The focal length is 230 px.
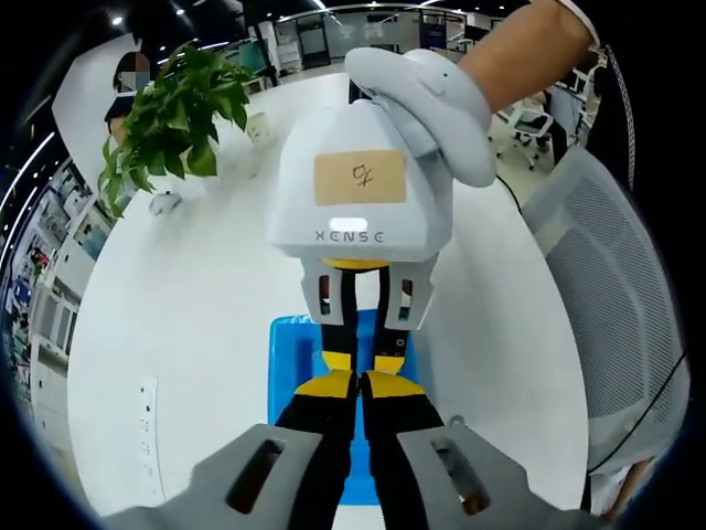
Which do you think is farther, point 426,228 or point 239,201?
point 239,201

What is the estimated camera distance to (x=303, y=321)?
198mm

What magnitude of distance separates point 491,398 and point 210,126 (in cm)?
59.0

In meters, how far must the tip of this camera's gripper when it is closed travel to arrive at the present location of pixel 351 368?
0.042

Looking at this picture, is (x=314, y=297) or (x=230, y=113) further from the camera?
(x=230, y=113)

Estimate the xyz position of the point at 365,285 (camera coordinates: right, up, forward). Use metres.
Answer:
(0.009, -0.023, 0.269)

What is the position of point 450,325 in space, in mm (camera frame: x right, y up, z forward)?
(99, -64, 230)

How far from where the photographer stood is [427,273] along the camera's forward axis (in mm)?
132

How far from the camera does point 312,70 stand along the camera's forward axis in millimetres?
4034

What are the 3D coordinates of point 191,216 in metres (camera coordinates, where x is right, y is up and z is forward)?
(-0.358, 0.105, 0.400)

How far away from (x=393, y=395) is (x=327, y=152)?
0.089m

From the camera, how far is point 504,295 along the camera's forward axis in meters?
0.239

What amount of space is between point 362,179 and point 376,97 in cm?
3.2

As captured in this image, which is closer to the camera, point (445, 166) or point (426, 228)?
point (426, 228)

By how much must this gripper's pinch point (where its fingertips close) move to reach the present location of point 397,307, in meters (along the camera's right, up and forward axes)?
(0.021, 0.033, 0.024)

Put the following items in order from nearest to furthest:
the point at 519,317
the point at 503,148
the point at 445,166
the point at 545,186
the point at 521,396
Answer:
the point at 445,166 < the point at 521,396 < the point at 519,317 < the point at 545,186 < the point at 503,148

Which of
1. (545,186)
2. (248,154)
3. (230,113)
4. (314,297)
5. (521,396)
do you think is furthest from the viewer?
(248,154)

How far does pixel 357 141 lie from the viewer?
6.0cm

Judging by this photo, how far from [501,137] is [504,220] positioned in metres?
2.269

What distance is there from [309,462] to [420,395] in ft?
0.171

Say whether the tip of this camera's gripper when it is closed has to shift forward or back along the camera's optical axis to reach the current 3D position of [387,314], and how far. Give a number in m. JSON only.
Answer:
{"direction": "forward", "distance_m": 0.026}

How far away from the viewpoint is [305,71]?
407.3 cm

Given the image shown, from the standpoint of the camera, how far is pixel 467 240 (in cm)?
28.8

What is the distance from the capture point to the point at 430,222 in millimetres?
62

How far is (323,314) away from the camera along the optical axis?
15.0 centimetres

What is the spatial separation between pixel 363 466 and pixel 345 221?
220 mm

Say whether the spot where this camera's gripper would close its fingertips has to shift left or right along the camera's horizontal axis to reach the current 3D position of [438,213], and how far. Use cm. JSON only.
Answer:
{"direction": "right", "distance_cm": 2.0}
